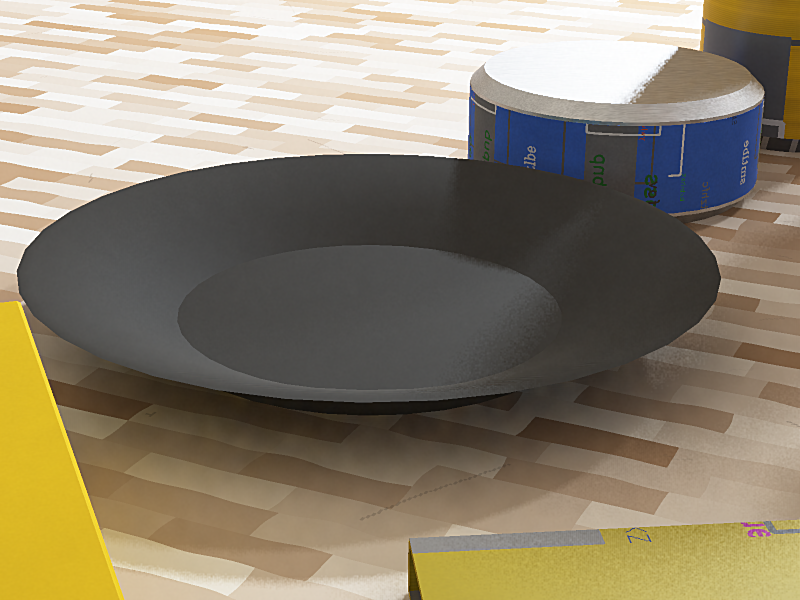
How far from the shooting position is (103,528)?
0.29 m

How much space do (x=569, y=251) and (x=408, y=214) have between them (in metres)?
0.05

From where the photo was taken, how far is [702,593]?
247 mm

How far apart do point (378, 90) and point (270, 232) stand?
7.01 inches

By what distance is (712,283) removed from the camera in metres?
0.35

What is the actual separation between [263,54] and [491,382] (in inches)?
13.52

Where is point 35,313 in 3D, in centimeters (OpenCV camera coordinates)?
(-7.6, 0.3, 33.1)

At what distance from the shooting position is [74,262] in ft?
1.21

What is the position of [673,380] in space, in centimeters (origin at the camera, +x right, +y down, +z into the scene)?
(6.0, 1.8, 34.7)

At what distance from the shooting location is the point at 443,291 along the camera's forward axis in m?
0.38

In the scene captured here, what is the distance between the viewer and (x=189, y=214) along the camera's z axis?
408mm

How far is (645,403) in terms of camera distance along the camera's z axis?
0.34 m

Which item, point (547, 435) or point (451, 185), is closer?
point (547, 435)

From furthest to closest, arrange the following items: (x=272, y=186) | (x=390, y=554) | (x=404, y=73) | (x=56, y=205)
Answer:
(x=404, y=73), (x=56, y=205), (x=272, y=186), (x=390, y=554)

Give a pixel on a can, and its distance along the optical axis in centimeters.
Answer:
[624, 120], 42.5 centimeters

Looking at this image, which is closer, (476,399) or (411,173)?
(476,399)

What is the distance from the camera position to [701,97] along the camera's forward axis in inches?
17.10

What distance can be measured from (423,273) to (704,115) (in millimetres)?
95
